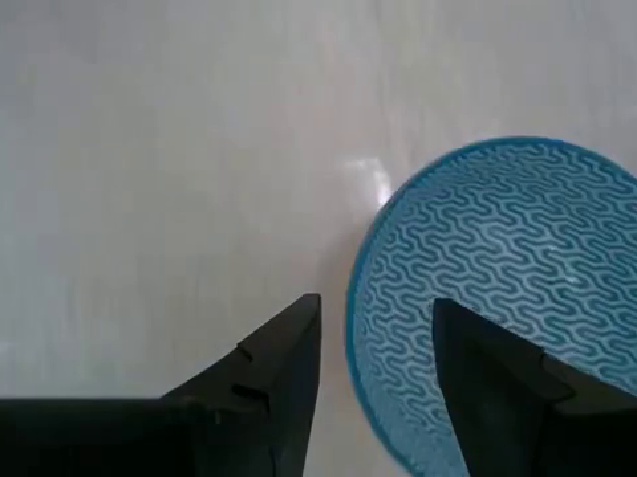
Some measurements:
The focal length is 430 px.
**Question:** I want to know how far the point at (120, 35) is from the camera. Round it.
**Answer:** roughly 7 inches

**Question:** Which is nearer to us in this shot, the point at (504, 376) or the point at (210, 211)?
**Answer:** the point at (504, 376)

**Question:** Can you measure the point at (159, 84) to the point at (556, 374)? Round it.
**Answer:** roughly 7 inches

